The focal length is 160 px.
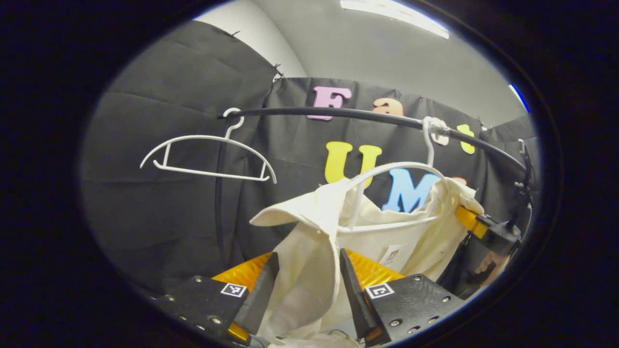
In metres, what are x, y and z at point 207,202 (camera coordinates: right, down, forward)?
(-0.638, 0.185, 0.812)

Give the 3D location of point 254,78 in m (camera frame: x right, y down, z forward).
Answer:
(-0.446, -0.933, 0.974)

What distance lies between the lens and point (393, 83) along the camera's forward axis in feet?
6.286

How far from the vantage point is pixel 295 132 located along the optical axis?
1093mm

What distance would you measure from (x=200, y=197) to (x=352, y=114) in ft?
3.054

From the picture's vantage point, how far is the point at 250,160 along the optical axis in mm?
1105

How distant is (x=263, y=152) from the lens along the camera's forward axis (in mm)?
1129

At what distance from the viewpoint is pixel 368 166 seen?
2.989ft

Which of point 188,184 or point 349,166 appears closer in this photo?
point 188,184

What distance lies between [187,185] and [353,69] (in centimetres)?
290.8

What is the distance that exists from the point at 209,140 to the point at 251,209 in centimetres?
63.4

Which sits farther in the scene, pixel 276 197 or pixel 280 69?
pixel 280 69

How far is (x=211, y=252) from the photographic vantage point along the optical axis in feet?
2.679

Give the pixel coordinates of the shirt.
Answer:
(309, 270)

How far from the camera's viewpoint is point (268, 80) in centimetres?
117.0

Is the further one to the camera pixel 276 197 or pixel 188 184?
pixel 276 197

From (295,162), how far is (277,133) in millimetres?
313

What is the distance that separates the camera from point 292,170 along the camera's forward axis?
1051 millimetres
